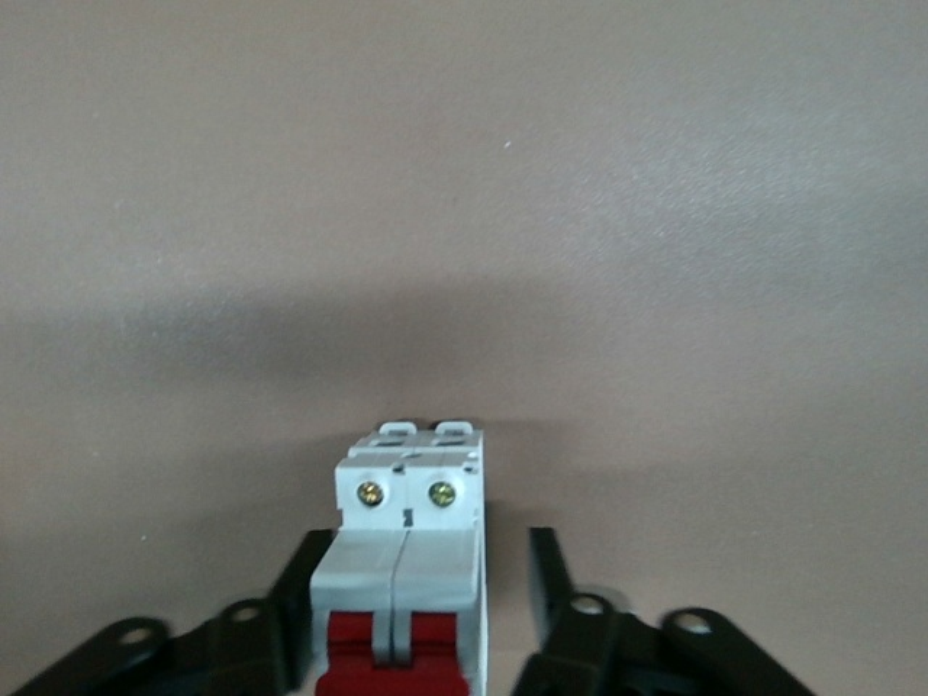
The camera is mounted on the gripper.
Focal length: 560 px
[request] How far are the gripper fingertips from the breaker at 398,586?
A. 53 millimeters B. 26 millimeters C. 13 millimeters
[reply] A
